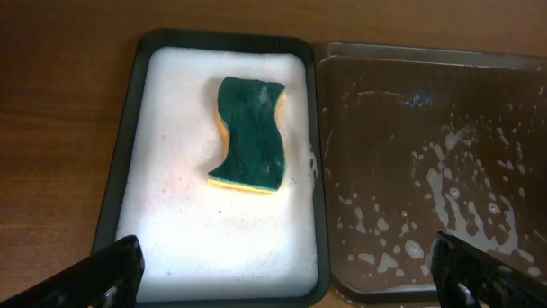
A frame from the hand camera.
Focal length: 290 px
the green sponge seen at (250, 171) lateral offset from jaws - 3.4 centimeters to the left.
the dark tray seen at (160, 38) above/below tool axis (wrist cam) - 3.9 centimeters up.
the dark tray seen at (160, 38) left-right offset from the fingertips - 14.2 centimeters to the left.
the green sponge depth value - 26.4 centimeters.
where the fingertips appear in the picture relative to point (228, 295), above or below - Above.
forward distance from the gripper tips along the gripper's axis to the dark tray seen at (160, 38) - 27.0 centimeters.
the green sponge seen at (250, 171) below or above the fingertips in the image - Above.
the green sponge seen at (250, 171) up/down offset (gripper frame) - 6.4 centimeters down.
